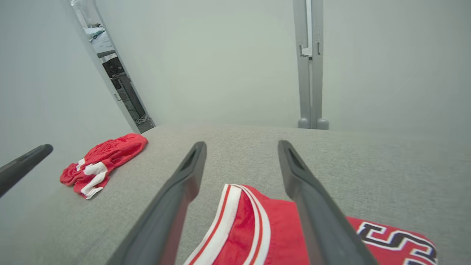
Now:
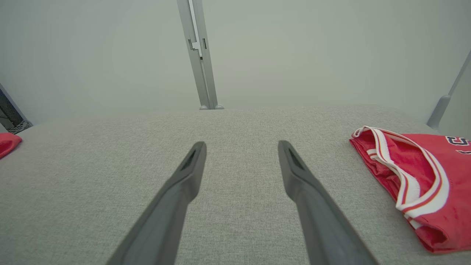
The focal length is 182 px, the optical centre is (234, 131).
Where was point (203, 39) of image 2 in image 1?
[317, 43]
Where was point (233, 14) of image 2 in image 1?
[363, 10]
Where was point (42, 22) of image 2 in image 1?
[165, 35]
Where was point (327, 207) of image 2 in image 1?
on the gripper
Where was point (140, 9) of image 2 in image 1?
[251, 16]
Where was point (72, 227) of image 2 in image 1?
out of view
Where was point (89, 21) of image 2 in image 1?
[203, 32]
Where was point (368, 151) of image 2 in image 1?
out of view
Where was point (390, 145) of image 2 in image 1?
out of view
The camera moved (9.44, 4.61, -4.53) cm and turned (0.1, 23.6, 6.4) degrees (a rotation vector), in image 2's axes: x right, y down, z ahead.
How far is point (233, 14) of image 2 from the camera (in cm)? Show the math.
In image 1: (363, 10)
Lens distortion: too large to triangulate
Estimated depth ≈ 59.4 cm
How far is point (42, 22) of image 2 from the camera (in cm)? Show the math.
In image 1: (165, 35)
Lens distortion: too large to triangulate
Estimated depth ≈ 64.5 cm
